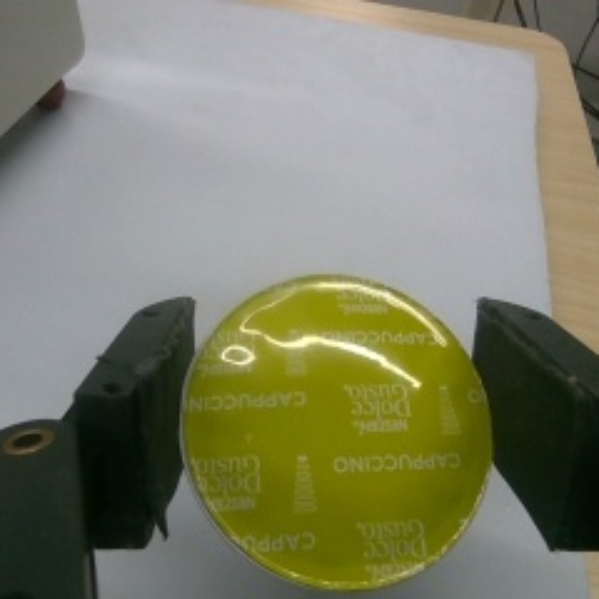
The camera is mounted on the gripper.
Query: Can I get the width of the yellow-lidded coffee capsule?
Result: 4.4 cm.
